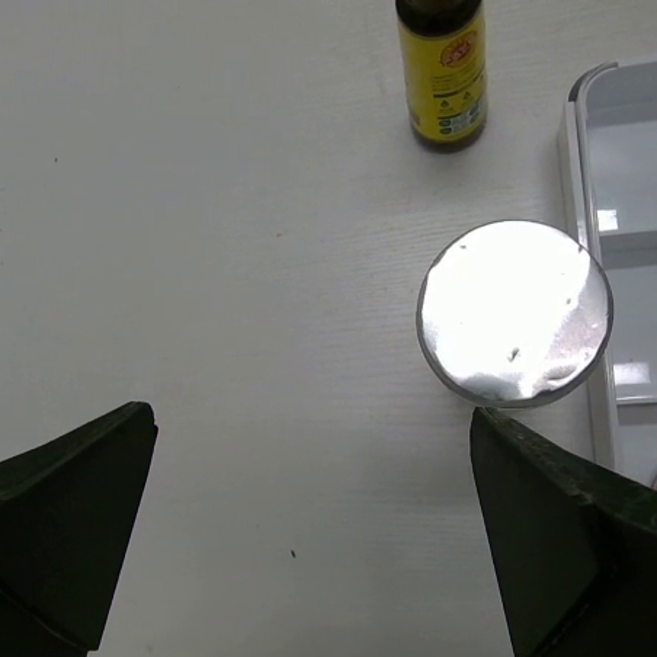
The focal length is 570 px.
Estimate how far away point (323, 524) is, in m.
0.324
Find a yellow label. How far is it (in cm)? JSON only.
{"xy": [445, 66], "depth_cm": 25.6}
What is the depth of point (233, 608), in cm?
33.1
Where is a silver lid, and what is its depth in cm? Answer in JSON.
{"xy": [516, 313], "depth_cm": 17.0}
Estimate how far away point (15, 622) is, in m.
0.087
